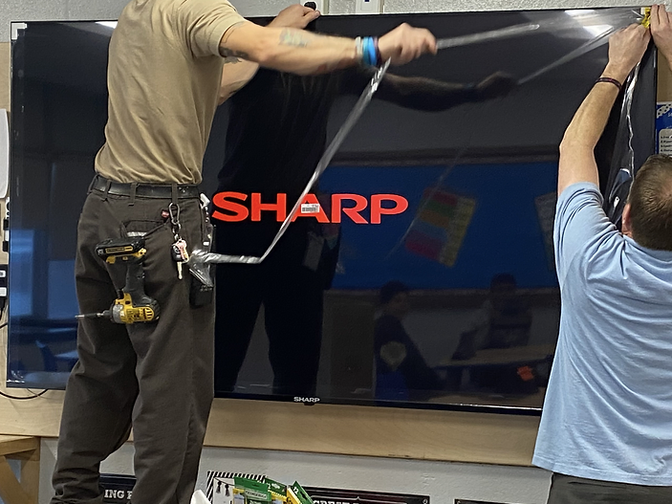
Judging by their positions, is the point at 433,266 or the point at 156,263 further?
the point at 433,266

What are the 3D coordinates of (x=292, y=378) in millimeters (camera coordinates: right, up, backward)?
(-118, -338, -2922)

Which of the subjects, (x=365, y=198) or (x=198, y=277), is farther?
(x=365, y=198)

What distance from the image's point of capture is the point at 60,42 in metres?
3.08

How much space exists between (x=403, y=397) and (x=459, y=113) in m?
0.75

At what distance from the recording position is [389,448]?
2.95 m

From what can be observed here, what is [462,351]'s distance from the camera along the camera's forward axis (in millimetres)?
2812

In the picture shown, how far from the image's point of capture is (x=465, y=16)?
2.80 meters

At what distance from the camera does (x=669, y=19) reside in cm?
263

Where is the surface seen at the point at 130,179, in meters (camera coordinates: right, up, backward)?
(-0.45, 0.16, -2.38)

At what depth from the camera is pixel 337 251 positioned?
2.89 meters

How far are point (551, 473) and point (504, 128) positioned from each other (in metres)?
0.92

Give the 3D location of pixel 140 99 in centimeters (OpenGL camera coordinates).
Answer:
(-42, 33, -234)

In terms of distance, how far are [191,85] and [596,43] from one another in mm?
1039

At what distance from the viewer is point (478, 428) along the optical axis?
2889 millimetres

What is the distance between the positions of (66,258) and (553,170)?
1374 mm

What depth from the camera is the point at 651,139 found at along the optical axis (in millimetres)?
2661

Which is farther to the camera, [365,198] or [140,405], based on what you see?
[365,198]

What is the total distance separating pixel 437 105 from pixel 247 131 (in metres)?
0.52

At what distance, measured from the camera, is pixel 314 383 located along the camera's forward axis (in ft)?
9.55

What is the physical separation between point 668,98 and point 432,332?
0.85 metres
